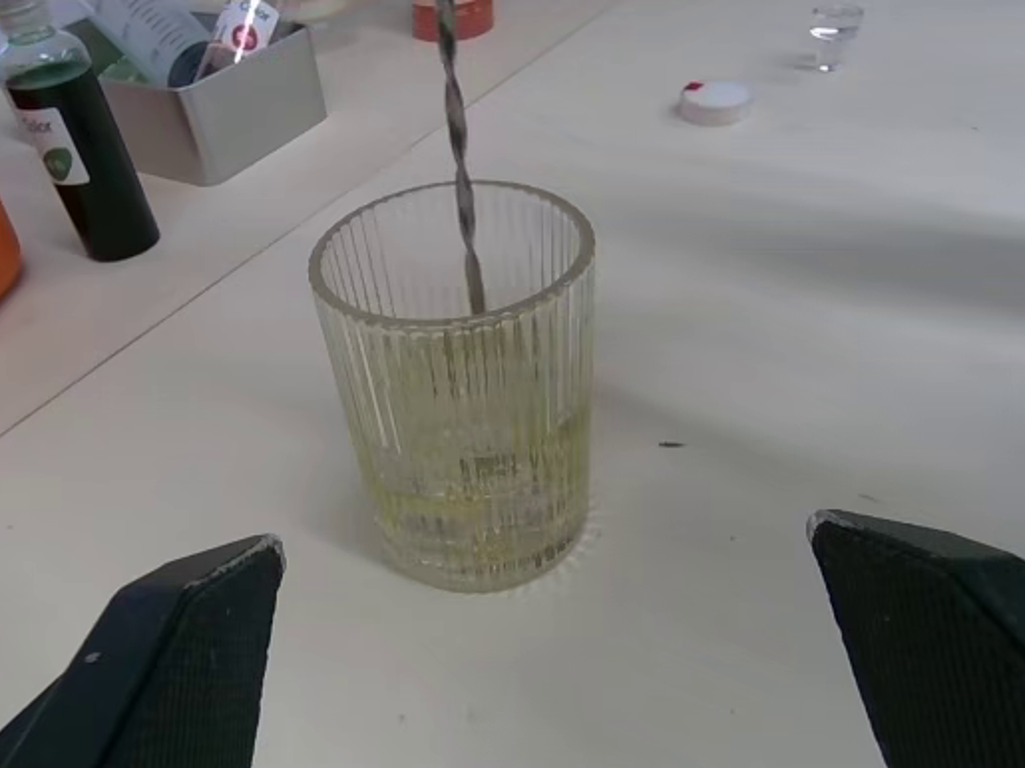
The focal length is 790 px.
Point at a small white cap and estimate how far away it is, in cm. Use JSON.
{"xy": [713, 102], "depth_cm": 43.1}
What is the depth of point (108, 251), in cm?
38.8
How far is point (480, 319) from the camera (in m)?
0.168
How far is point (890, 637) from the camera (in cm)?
8.4
